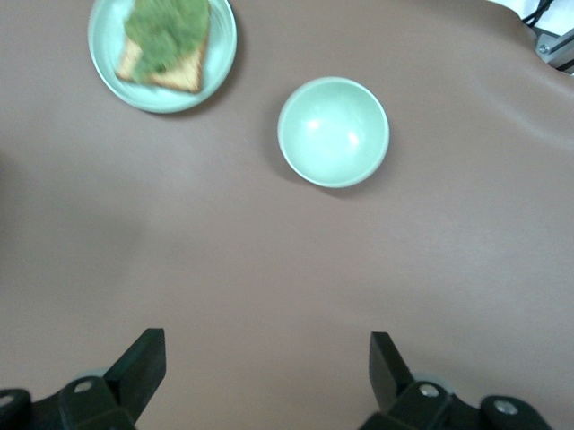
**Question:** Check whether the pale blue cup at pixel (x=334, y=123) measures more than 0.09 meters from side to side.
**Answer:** yes

